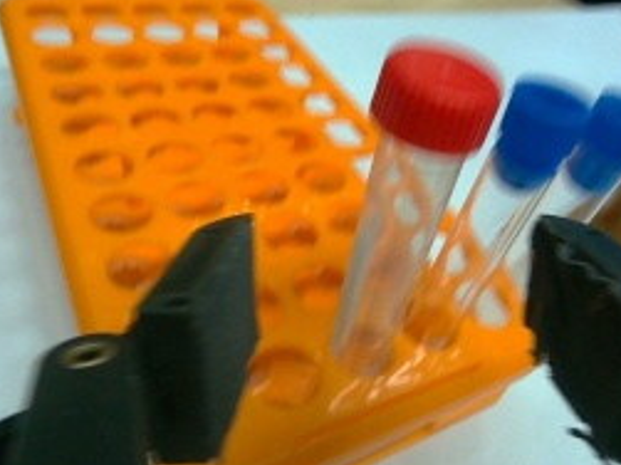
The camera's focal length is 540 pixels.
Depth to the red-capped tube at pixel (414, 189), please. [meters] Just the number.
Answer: 0.096
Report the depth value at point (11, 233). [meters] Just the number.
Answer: 0.213
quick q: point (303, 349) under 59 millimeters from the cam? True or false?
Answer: false
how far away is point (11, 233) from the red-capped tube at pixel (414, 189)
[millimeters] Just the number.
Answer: 177
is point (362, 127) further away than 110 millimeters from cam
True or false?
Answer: true
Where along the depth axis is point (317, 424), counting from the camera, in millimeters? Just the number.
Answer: 125
